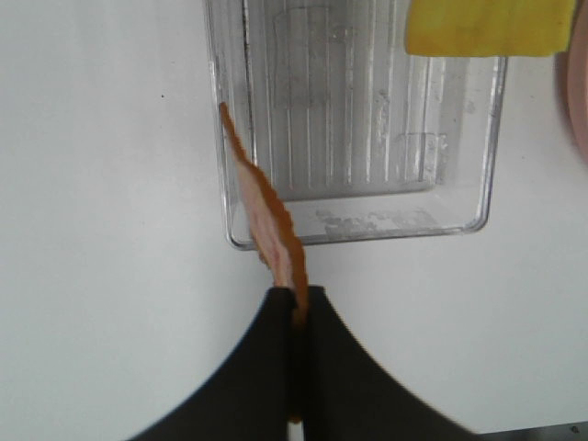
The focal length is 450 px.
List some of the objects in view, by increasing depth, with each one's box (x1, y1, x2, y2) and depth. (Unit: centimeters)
- yellow cloth: [406, 0, 575, 57], 22.6 cm
- pink plate: [568, 1, 588, 158], 24.2 cm
- clear plastic tray: [205, 0, 506, 249], 26.1 cm

